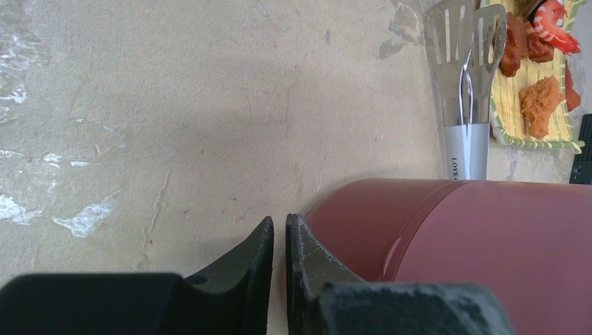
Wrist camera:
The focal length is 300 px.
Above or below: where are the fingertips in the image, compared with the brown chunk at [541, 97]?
below

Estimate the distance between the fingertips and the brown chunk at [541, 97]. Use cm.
36.4 centimeters

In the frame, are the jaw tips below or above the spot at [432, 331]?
above

